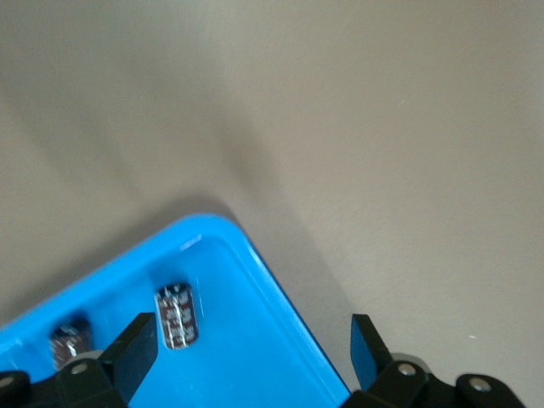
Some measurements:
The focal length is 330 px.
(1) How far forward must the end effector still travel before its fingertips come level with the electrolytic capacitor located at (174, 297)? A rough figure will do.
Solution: Still 9 centimetres.
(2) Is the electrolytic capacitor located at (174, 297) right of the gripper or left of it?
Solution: The answer is left.
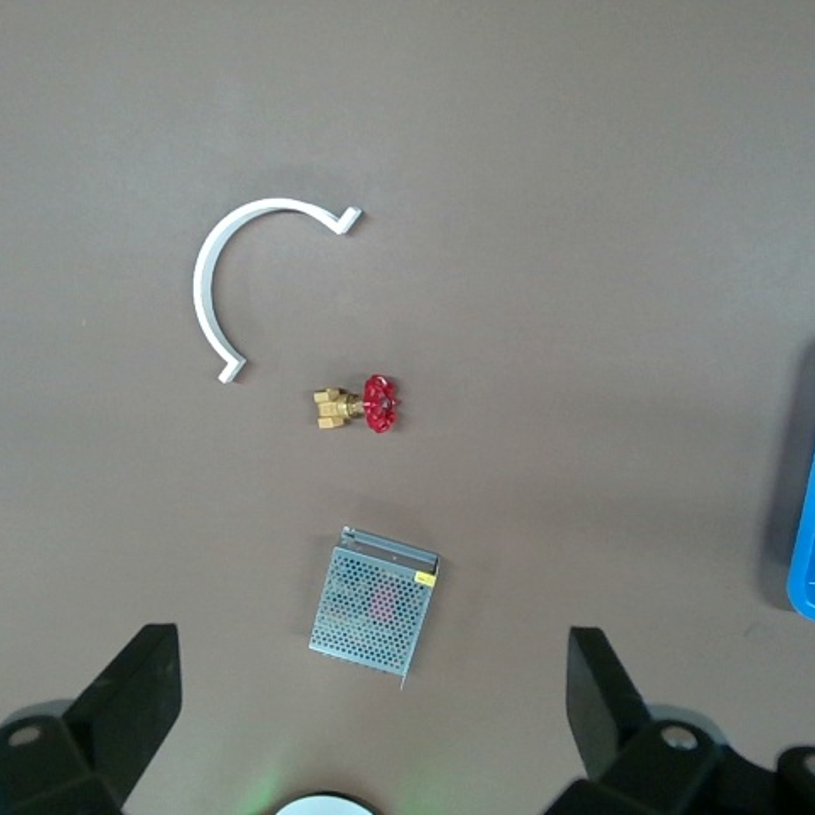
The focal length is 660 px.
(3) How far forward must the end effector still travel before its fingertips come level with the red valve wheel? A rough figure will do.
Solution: Still 42 centimetres.
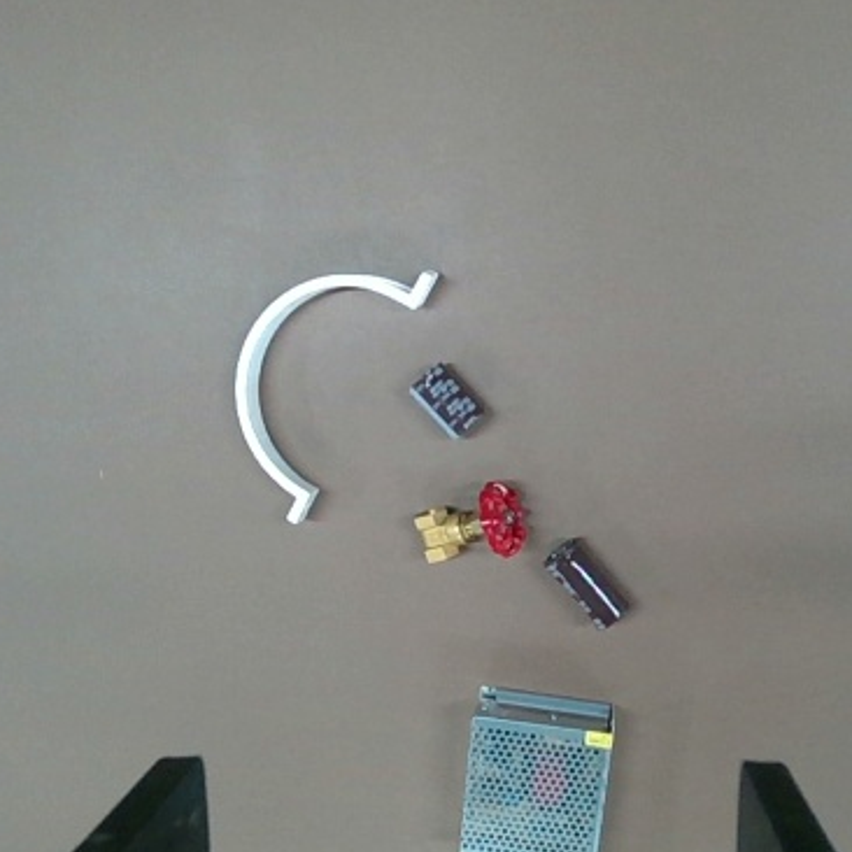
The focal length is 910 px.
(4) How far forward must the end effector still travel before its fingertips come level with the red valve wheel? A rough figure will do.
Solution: Still 44 centimetres.
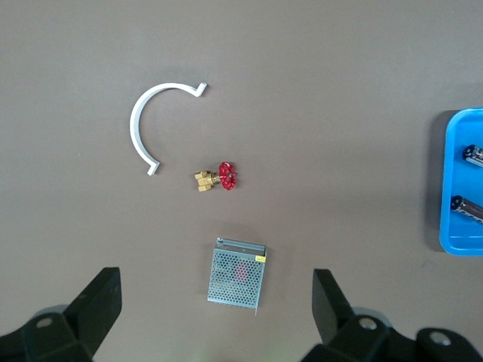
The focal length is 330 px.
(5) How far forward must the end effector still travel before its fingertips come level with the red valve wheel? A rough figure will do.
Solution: Still 42 centimetres.
